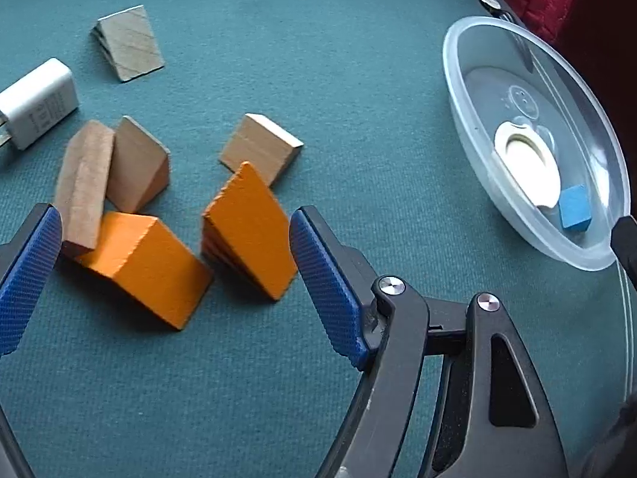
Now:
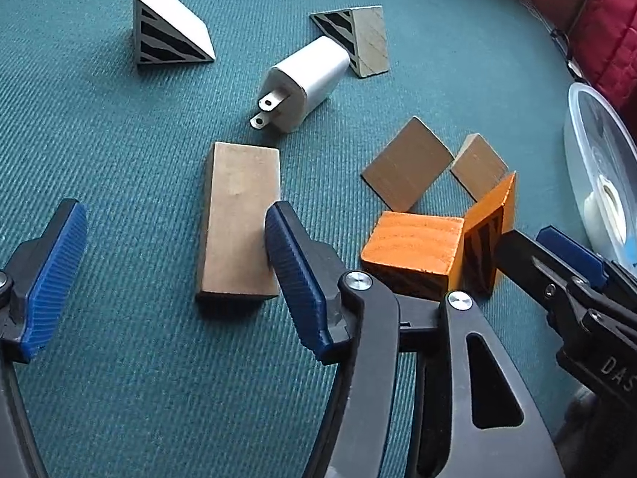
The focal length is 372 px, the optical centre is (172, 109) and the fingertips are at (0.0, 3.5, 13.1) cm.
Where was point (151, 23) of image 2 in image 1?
out of view
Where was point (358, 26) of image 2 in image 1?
[110, 33]
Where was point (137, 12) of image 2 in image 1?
out of view
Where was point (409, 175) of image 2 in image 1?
[130, 174]
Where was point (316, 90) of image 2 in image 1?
[22, 113]
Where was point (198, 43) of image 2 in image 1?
out of view
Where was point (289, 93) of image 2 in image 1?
[5, 119]
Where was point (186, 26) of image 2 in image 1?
out of view
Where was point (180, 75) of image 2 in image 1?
out of view
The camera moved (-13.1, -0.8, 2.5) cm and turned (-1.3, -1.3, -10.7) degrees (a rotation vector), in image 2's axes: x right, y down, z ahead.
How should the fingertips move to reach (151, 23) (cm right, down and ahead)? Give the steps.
Match in image 1: out of view, so can't triangulate
Estimated depth: about 16.7 cm
Right of the camera: about -1.0 cm
Down from the camera: about -4.0 cm
From the fingertips = (right, down, depth) - fingertips = (-1.0, -4.0, 16.7) - (0.0, 3.5, 13.1) = (-1.0, -7.5, 3.6) cm
Between the fingers? no
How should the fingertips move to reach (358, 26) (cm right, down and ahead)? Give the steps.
Match in image 1: (110, 33)
Lens distortion: too large to triangulate
Estimated depth: about 19.4 cm
Right of the camera: about 10.9 cm
Down from the camera: about -4.9 cm
From the fingertips = (right, down, depth) - fingertips = (10.9, -4.9, 19.4) - (0.0, 3.5, 13.1) = (10.9, -8.4, 6.3) cm
Between the fingers? no
